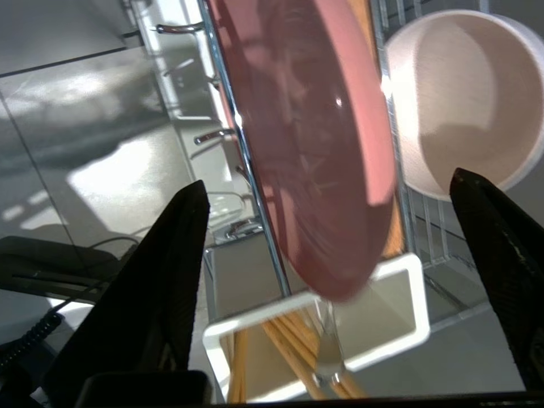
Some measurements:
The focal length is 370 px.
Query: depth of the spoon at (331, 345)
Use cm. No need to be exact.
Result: around 28 cm
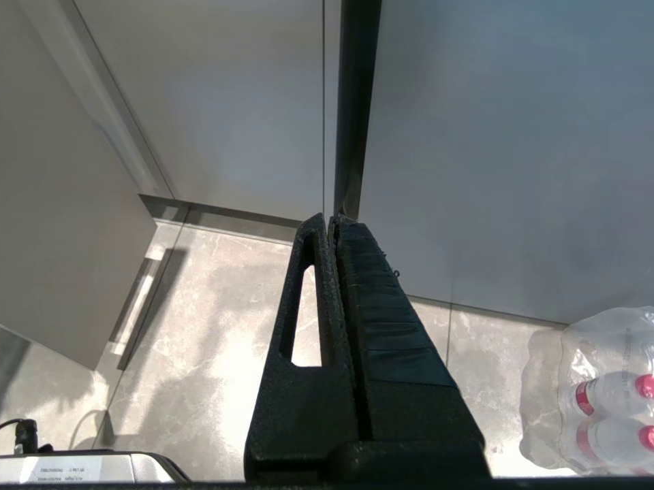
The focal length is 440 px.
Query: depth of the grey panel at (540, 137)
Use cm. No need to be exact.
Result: around 41 cm
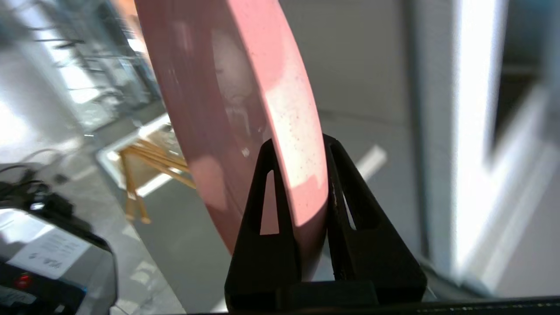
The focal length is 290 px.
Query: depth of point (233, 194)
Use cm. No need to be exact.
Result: around 20 cm
